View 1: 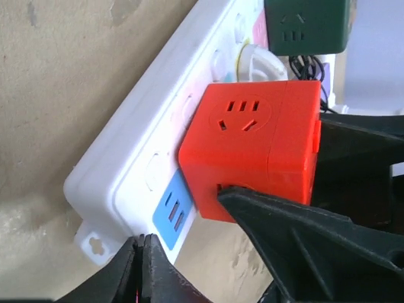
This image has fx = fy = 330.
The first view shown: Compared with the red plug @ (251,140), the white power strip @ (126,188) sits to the left in the photo.
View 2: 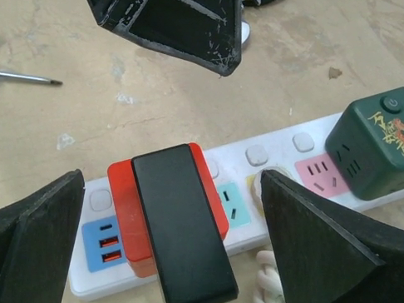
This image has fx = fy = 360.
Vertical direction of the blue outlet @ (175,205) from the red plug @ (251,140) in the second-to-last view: down
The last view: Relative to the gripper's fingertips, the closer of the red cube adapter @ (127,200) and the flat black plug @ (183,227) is the flat black plug.
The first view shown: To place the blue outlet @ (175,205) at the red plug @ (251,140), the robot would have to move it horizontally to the right in the image.
